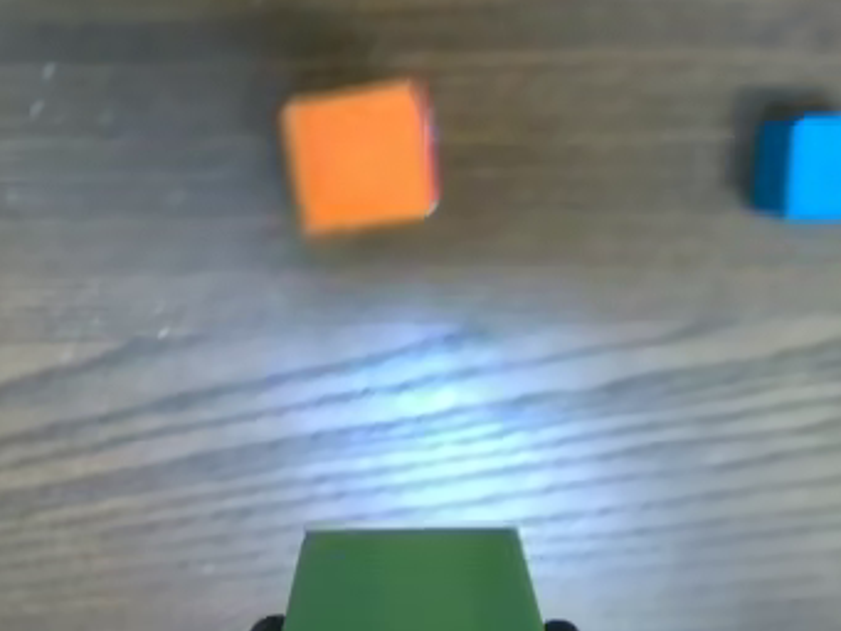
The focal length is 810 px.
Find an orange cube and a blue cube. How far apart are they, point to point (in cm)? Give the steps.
Orange cube: pixel (356, 129), depth ≈ 18.1 cm
Blue cube: pixel (827, 154), depth ≈ 20.8 cm
Difference across the image ≈ 12.0 cm
Depth difference = 20.8 − 18.1 = 2.7 cm
Total distance = √(difference across the image² + depth difference²) = √(12.0² + 2.7²) = 12.3 cm
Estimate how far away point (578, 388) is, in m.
0.257
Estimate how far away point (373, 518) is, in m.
0.273
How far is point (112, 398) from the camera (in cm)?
26.3
